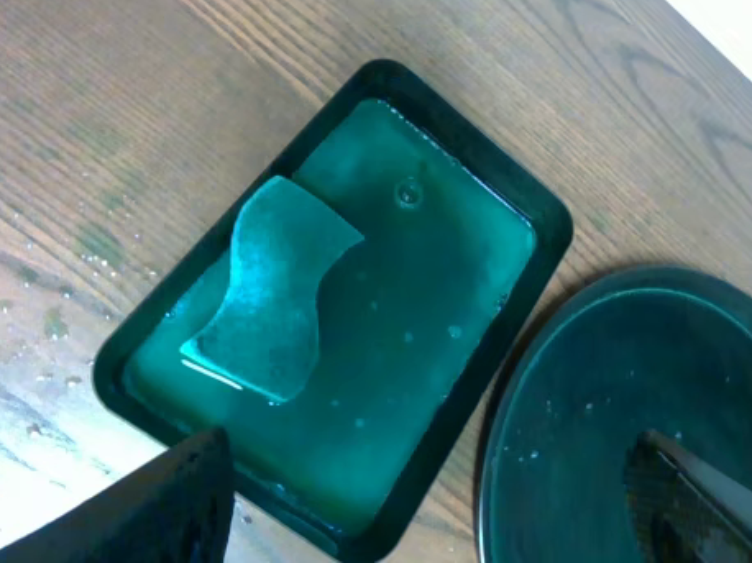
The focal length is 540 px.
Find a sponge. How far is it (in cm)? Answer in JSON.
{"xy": [253, 343], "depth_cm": 29.2}
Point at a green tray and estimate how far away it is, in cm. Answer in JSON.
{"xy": [355, 530], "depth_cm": 32.0}
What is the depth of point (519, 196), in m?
0.393
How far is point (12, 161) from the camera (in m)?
0.295
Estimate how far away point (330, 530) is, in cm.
31.5
